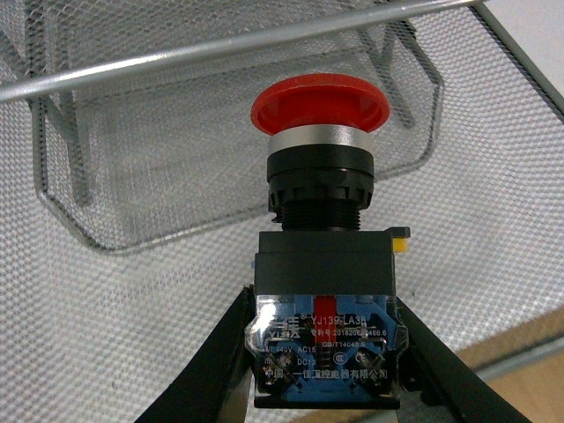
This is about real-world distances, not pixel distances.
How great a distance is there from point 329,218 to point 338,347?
0.097 ft

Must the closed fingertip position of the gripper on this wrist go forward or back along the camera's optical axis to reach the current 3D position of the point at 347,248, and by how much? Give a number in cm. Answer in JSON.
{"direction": "back", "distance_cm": 2.0}

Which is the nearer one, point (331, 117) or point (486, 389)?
point (486, 389)

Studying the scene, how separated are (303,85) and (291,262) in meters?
0.042

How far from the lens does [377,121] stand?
3.65 inches

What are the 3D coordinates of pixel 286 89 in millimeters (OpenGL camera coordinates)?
(1, 30, -84)

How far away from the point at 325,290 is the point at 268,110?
48 mm

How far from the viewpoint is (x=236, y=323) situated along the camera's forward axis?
8.3 centimetres

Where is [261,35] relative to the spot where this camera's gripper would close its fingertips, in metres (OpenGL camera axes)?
(-0.016, 0.087, -0.025)

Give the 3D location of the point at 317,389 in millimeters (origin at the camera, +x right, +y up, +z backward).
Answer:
(8, -38, -77)

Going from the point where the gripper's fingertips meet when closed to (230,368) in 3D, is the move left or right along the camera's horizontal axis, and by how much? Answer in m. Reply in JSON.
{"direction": "left", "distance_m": 0.019}

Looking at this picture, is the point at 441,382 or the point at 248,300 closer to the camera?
the point at 441,382

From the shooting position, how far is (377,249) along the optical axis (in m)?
0.081

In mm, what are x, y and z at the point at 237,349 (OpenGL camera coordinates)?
(-10, -29, -76)

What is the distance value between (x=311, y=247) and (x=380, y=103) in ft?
0.130

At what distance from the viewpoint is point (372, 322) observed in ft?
0.256

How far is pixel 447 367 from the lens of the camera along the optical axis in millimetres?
72

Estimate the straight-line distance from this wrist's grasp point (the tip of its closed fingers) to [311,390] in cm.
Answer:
3.0

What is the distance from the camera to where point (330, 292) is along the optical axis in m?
0.079

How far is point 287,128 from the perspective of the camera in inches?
3.48

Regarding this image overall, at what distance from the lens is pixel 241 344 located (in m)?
0.078

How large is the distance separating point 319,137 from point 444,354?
5.6 centimetres

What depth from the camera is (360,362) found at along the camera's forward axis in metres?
0.077
